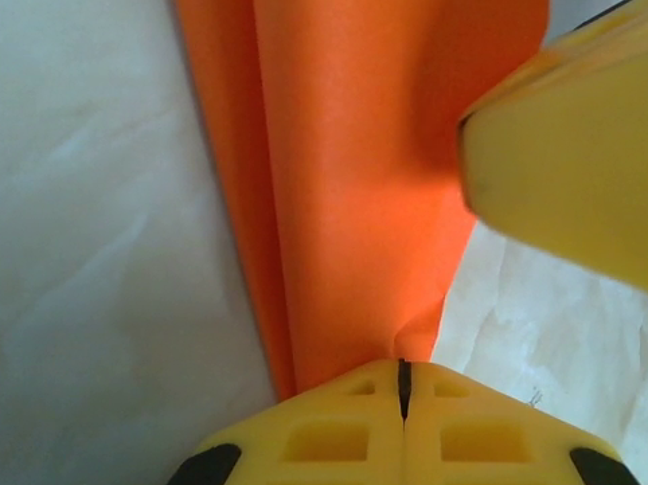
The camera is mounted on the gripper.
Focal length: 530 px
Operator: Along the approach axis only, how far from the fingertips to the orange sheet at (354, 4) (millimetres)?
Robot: 9
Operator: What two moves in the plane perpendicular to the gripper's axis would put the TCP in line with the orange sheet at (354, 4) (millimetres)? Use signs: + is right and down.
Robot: [-7, -64]
